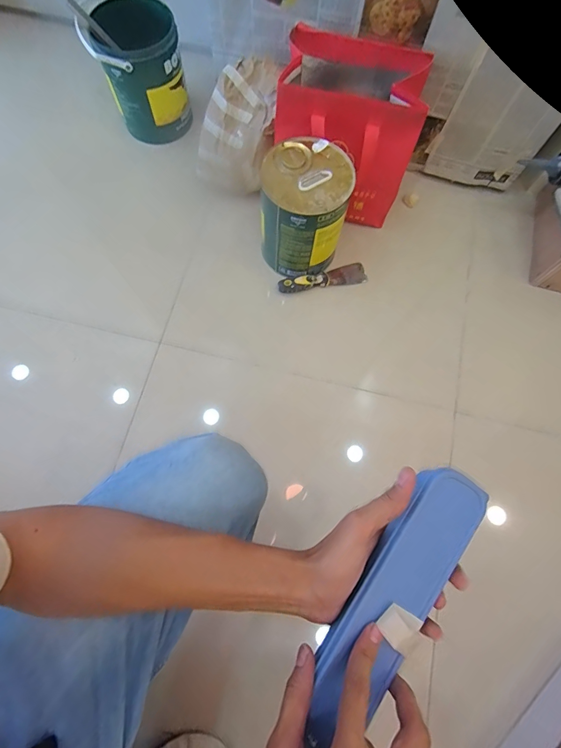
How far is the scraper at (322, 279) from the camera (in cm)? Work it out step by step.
Edge pixels: (278, 291), (365, 272)
Actual span ≈ 19.0 cm
Apparent span = sqrt((365 - 278)^2 + (291 - 272)^2) = 89 px
Focal length ≈ 370 px
Depth = focal length * actual span / apparent span = 370 * 19.0 / 89 = 79.0 cm
